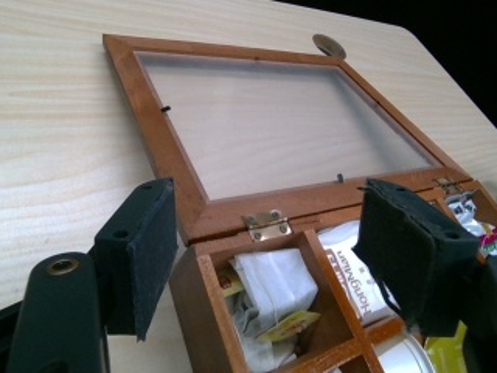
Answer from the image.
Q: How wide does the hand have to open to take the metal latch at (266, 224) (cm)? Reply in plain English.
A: Somewhere near 1.4 cm.
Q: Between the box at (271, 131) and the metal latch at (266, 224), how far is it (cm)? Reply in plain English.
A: approx 13.7 cm
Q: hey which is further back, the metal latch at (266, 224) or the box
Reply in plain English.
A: The box lies farther out.
